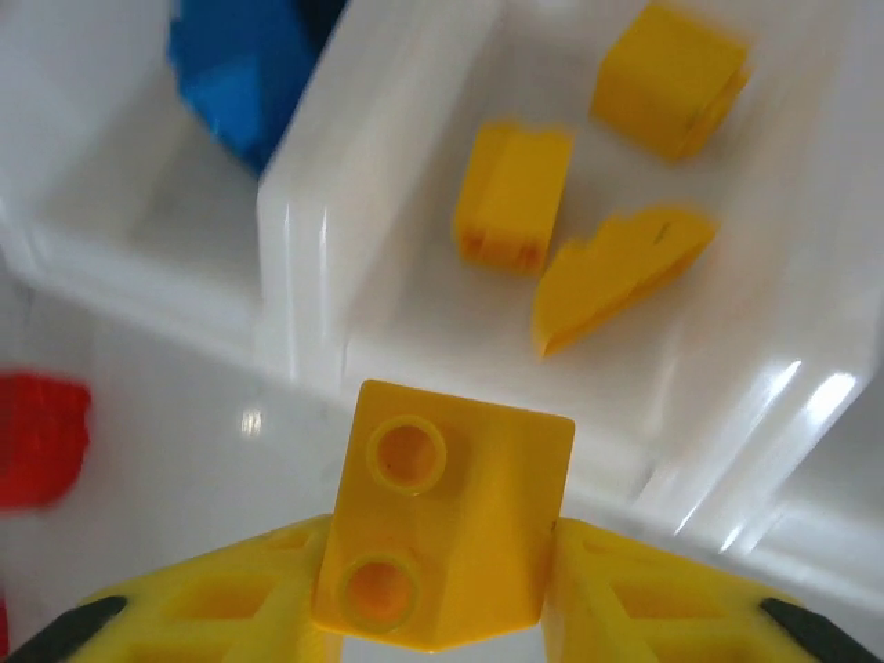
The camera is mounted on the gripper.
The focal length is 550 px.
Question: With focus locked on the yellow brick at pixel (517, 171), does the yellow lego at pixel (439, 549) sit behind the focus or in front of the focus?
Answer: in front of the focus

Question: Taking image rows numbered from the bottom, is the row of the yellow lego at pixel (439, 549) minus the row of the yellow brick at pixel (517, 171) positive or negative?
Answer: negative

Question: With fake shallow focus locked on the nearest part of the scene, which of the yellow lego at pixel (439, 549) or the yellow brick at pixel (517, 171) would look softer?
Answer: the yellow brick

